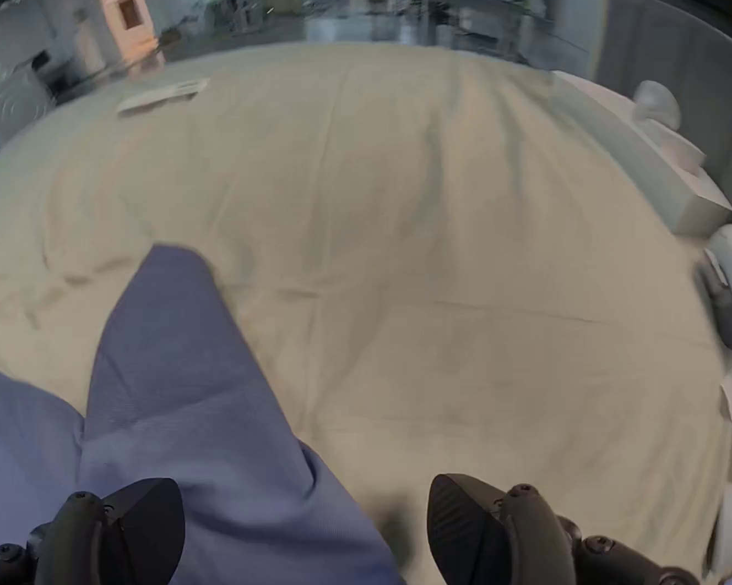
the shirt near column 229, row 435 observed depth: 4.2 inches
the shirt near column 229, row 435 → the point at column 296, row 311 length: 2.6 inches
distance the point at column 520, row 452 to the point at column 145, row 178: 13.0 inches
